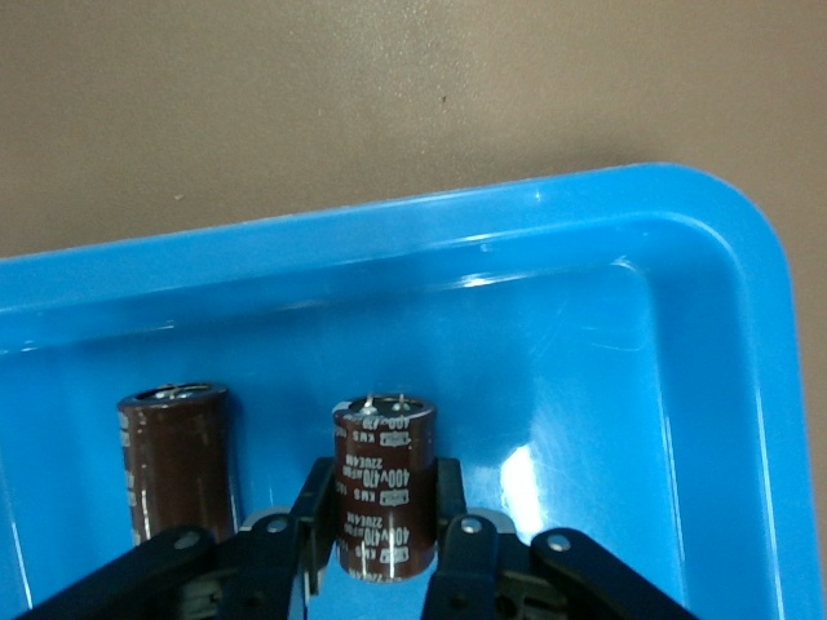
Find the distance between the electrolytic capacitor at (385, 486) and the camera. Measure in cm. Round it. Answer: Roughly 13 cm from the viewpoint.
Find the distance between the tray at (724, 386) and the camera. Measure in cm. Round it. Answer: Roughly 14 cm from the viewpoint.
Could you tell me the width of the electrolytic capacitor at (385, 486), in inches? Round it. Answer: Somewhere near 1 in.
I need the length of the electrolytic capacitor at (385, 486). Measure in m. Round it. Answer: Roughly 0.05 m at its longest.
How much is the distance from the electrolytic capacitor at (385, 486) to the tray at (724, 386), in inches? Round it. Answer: I'd say 4 in.
